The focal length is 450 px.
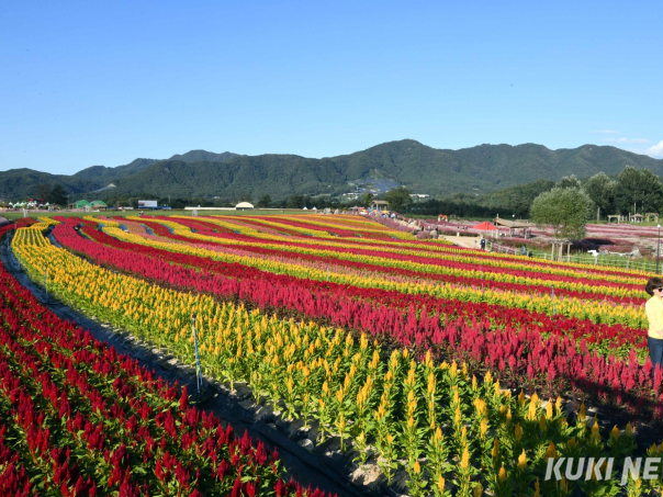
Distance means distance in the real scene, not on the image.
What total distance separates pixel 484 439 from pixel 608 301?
10586 millimetres

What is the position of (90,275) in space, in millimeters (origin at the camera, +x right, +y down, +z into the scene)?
(-8337, 955, 16039)

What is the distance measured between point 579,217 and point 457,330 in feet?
123

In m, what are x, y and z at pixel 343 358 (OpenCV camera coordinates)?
(0.20, 1.90, 7.85)

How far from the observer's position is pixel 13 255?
29.3m

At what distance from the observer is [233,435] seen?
512 cm

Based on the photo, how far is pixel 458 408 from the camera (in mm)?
5748

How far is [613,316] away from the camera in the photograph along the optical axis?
1151 centimetres

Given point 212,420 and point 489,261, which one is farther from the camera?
point 489,261

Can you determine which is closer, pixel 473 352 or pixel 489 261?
pixel 473 352

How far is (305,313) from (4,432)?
21.7 feet

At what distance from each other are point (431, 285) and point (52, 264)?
16364 millimetres

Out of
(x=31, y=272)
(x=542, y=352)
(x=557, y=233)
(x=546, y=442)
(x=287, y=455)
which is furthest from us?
(x=557, y=233)

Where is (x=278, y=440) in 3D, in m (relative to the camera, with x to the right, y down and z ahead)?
(-0.75, 2.72, 6.47)

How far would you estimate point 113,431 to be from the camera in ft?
18.2

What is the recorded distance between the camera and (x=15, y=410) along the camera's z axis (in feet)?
19.2

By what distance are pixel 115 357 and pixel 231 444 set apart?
3.95m

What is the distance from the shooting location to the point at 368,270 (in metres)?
20.8

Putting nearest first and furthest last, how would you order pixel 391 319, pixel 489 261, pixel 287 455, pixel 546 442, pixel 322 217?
pixel 546 442
pixel 287 455
pixel 391 319
pixel 489 261
pixel 322 217

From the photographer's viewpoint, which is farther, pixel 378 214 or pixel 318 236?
pixel 378 214

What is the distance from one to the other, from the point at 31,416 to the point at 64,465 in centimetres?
138

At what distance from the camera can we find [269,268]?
72.1 feet

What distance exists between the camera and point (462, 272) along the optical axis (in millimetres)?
20230
